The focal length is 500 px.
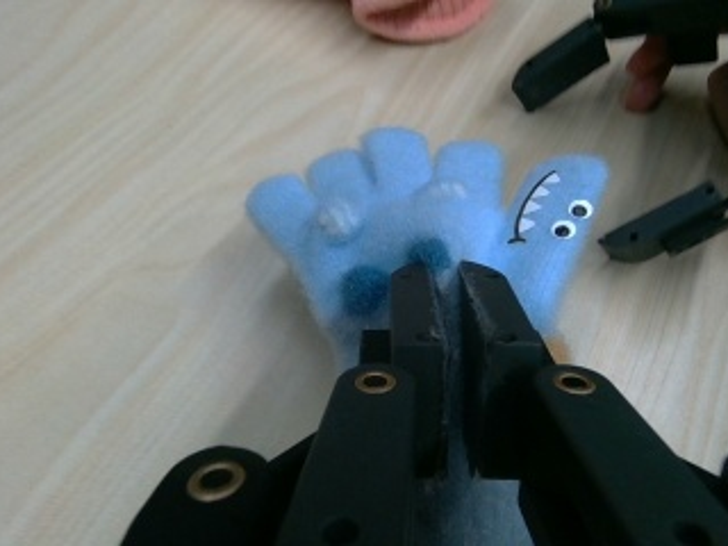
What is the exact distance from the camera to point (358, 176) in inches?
5.16

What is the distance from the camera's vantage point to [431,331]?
0.08 m

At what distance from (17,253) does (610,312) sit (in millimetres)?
207

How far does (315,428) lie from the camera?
0.492 ft

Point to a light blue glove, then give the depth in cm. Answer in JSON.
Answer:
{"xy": [419, 192], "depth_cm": 12.2}

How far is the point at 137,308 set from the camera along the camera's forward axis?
0.17m

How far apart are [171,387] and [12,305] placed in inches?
2.33

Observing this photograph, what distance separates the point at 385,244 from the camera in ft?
0.37

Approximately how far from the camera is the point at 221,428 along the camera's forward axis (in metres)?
0.15

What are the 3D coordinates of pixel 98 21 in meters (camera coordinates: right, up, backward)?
(-0.119, 0.114, -0.231)

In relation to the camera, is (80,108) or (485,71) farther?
(485,71)

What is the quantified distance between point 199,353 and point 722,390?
0.18 metres

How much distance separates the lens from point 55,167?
191mm

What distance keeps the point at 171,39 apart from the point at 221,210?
0.10 meters

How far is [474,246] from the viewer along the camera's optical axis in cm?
11.0

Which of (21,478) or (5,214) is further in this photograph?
(5,214)

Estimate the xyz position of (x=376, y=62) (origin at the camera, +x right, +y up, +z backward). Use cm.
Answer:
(0.6, 9.9, -23.2)

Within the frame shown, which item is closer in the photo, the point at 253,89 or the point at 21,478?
the point at 21,478
